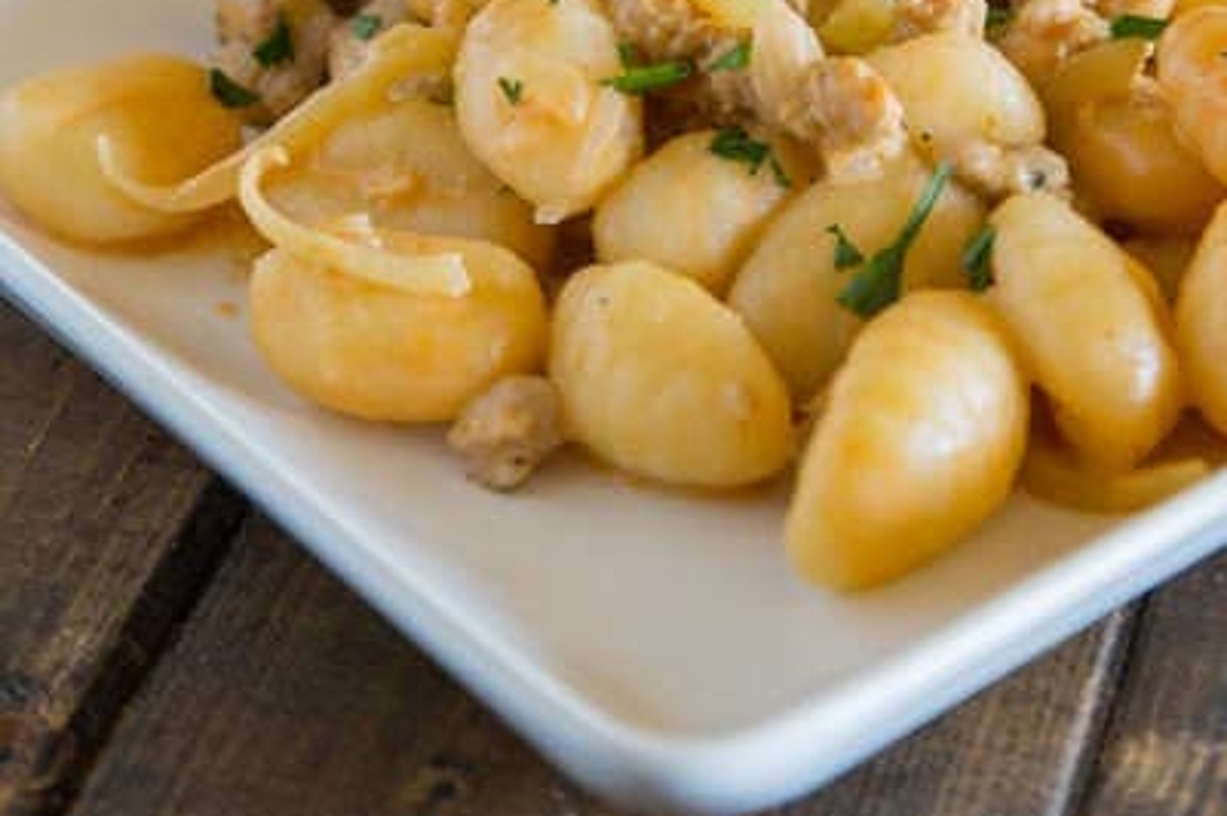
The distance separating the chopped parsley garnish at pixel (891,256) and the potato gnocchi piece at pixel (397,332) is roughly 5cm.
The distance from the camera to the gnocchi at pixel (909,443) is 50cm.
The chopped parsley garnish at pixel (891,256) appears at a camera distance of 53cm.
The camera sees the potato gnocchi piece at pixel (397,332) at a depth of 52cm.
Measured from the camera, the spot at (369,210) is 54cm away.
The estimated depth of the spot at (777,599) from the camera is 50cm.
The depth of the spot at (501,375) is 53cm.
